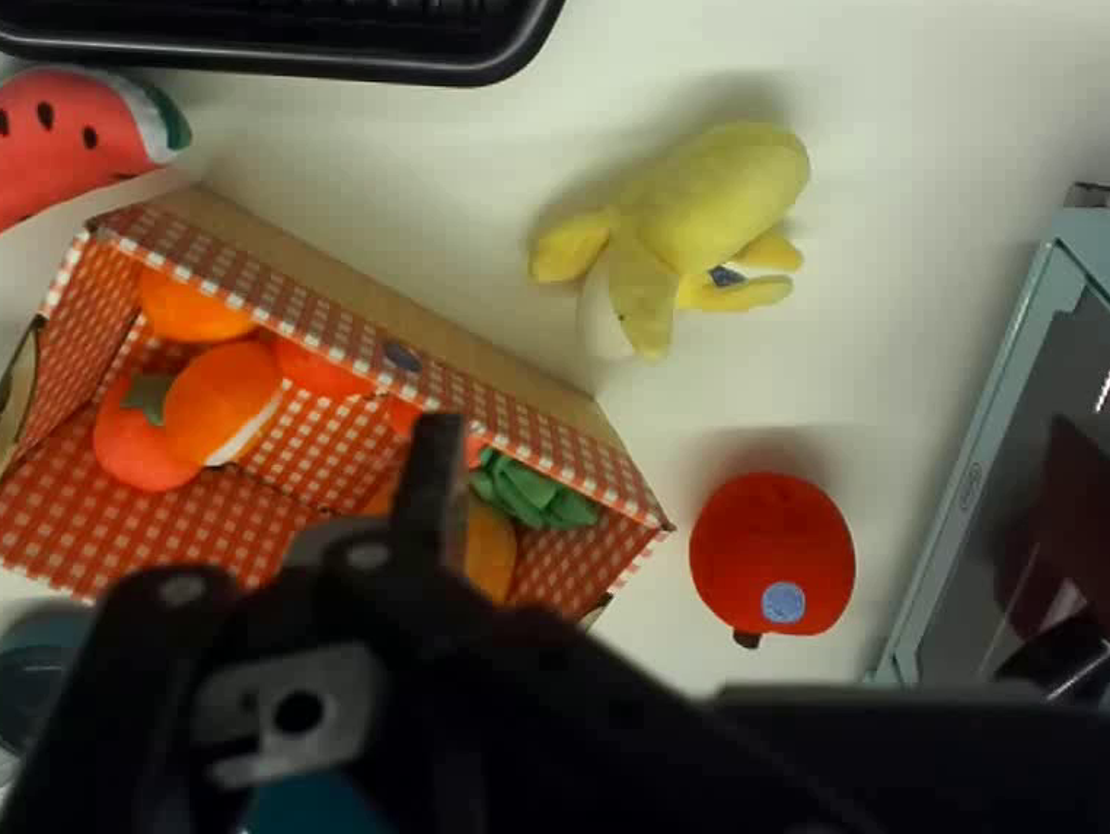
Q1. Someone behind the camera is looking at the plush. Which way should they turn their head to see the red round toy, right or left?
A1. right

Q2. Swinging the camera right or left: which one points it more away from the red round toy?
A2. left

